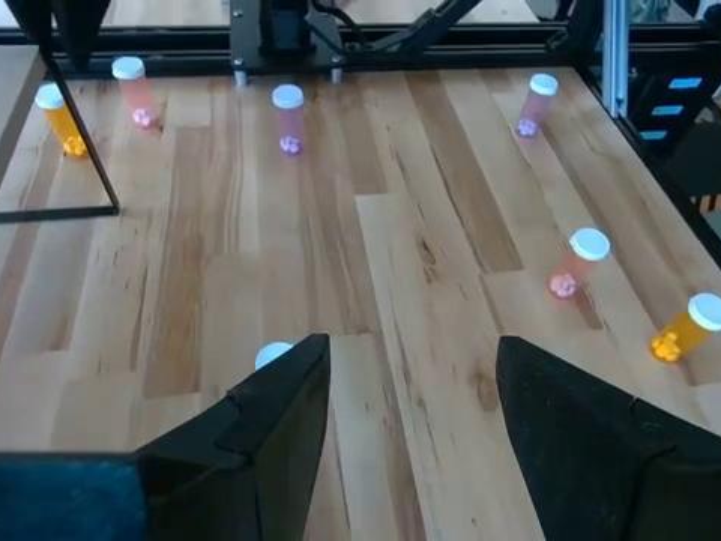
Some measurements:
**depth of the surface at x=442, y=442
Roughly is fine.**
Roughly 32 centimeters

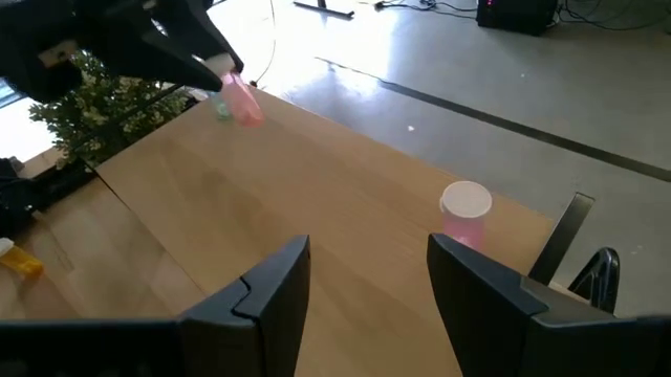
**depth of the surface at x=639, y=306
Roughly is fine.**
Roughly 108 centimeters

